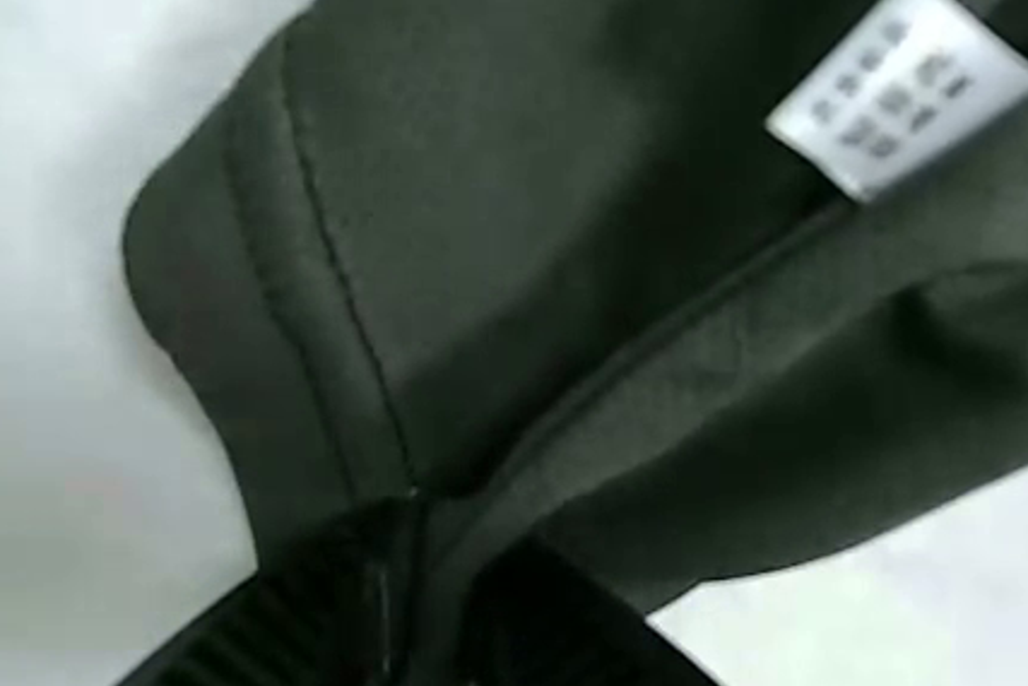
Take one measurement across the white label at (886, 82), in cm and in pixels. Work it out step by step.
Actual size ≈ 1.5 cm
Edges: (842, 41), (954, 147)
Size in the image = √((954 - 842)² + (147 - 41)²) = 154 px
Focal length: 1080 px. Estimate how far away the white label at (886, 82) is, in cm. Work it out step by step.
Distance = focal length × actual size / size in the image = 1080 × 1.5 / 154 = 10.5 cm
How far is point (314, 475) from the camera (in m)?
0.119
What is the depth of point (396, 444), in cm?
11.7
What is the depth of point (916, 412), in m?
0.116
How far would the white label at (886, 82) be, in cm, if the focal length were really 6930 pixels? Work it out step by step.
Distance = focal length × actual size / size in the image = 6930 × 1.5 / 154 = 67.5 cm
